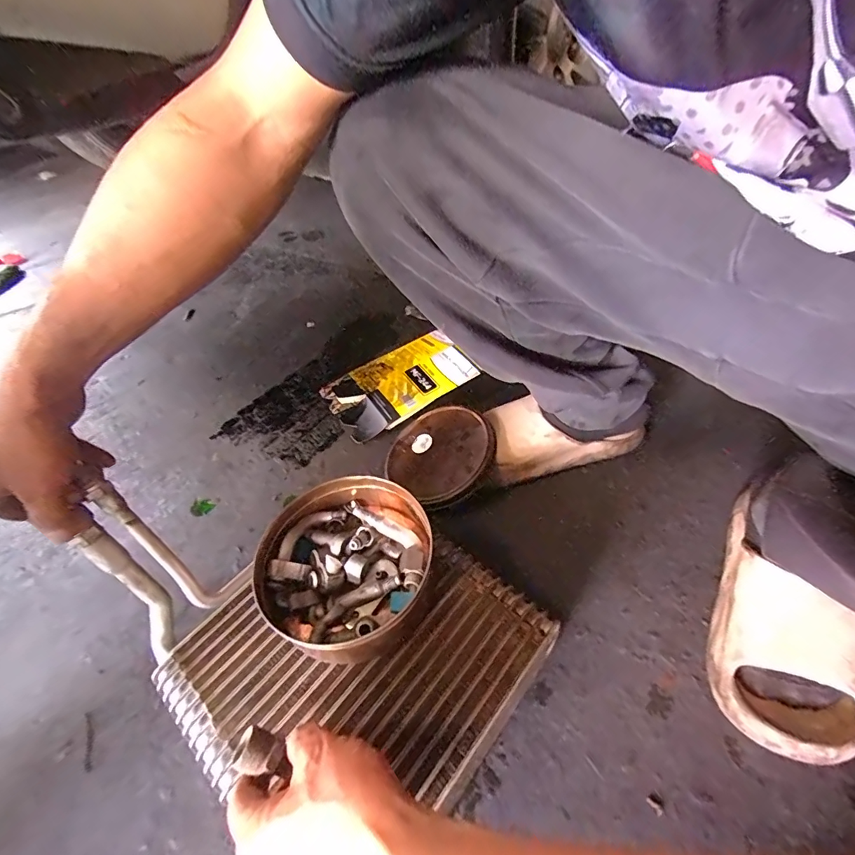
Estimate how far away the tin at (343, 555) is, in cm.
39.0
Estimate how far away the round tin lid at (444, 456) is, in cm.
56.3
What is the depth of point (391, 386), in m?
0.688
